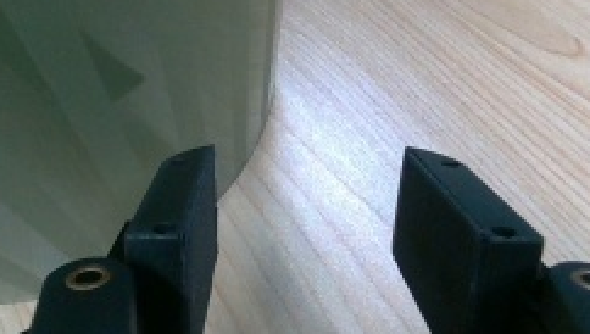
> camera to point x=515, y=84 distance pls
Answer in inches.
7.2
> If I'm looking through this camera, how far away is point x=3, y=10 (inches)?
2.9
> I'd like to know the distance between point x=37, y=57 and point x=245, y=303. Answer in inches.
3.4
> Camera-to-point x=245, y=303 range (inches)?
5.7
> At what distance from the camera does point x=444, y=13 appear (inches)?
7.9
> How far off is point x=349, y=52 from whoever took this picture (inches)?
7.5
